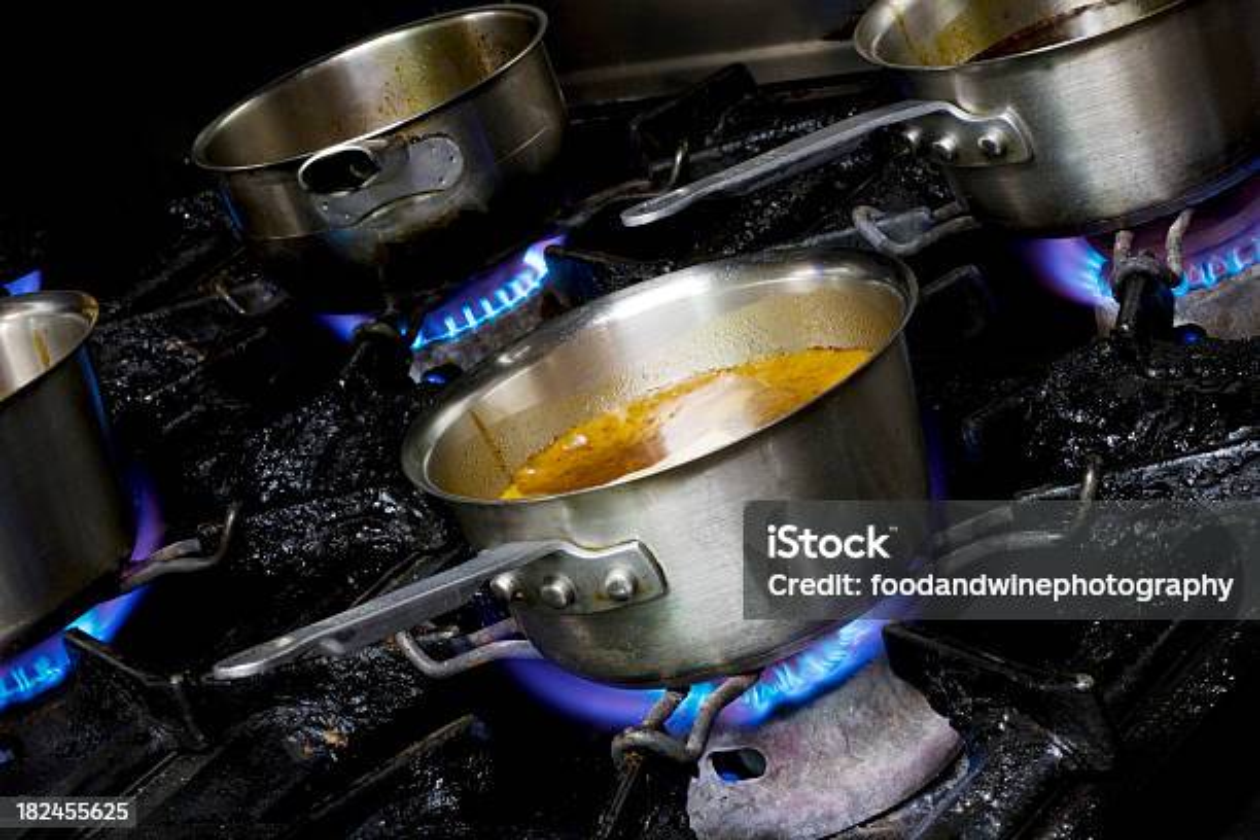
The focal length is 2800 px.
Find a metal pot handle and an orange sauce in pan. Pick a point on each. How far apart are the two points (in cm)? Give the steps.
Metal pot handle: pixel (418, 602), depth ≈ 96.4 cm
Orange sauce in pan: pixel (682, 418), depth ≈ 108.4 cm
Offset in the image plane ≈ 11.2 cm
Depth offset = 108.4 - 96.4 = 12.0 cm
Distance = √(offset in the image plane² + depth offset²) = √(11.2² + 12.0²) = 16.4 cm
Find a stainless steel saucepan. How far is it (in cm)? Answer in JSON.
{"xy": [666, 517], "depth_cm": 96.4}
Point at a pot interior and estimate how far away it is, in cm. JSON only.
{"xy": [647, 357], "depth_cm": 114.0}
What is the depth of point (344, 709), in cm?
111.3
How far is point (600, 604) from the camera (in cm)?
98.8
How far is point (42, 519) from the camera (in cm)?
118.5
